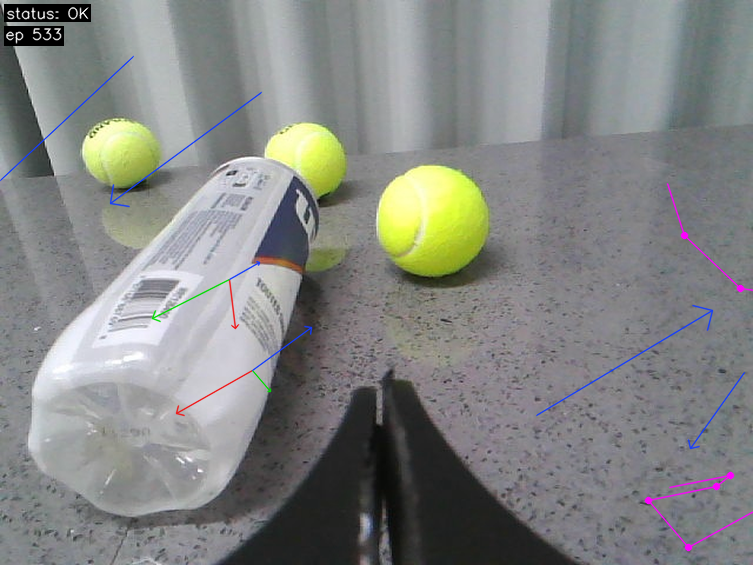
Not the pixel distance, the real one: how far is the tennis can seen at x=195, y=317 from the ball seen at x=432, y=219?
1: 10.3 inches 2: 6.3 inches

2

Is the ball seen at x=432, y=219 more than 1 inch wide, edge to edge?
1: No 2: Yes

2

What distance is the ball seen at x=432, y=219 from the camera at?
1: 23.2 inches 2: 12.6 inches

2

